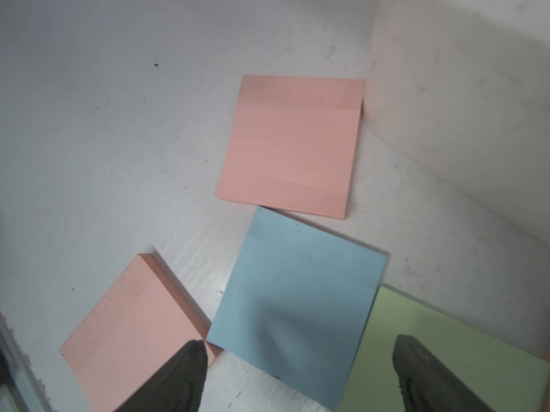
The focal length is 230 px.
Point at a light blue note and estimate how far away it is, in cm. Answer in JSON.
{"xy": [292, 315], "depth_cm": 12.6}
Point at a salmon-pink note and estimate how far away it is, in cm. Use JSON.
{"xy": [287, 168], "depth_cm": 13.8}
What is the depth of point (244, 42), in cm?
15.9
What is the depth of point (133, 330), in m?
0.14
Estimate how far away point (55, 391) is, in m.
0.15
